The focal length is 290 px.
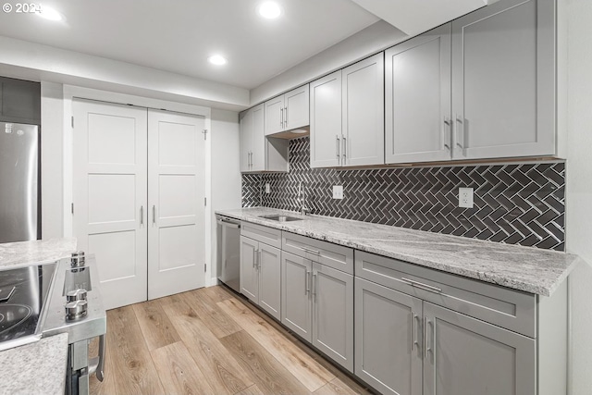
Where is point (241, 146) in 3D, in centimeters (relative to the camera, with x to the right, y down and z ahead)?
(-72, -68, 388)

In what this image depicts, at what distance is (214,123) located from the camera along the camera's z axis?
12.1ft

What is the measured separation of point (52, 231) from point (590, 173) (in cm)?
407

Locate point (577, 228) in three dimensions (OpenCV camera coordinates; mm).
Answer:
(1488, 166, 1529)

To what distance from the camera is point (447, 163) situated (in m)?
1.92

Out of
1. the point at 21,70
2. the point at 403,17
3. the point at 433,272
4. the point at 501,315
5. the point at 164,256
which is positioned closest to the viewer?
the point at 501,315

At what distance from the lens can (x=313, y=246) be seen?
7.15 ft

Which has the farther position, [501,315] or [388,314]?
[388,314]

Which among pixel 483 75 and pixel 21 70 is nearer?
pixel 483 75

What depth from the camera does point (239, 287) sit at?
10.6 feet

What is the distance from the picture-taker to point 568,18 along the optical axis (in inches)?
60.3

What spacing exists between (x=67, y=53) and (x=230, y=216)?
2.08 metres

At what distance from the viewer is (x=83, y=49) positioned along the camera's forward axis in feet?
8.23

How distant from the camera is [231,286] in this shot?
340 cm

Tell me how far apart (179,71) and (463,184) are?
2849mm

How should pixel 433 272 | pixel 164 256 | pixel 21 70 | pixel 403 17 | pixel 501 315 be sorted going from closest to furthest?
pixel 501 315, pixel 433 272, pixel 403 17, pixel 21 70, pixel 164 256

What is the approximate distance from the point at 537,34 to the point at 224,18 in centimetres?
186

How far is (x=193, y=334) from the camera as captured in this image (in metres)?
2.53

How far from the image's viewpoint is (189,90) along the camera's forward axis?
124 inches

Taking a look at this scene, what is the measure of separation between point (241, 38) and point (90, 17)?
1.05 metres

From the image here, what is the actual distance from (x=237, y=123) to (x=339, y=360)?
3076 mm

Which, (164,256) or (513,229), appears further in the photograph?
(164,256)

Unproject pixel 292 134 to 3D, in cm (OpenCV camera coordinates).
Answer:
(-4, -71, 328)
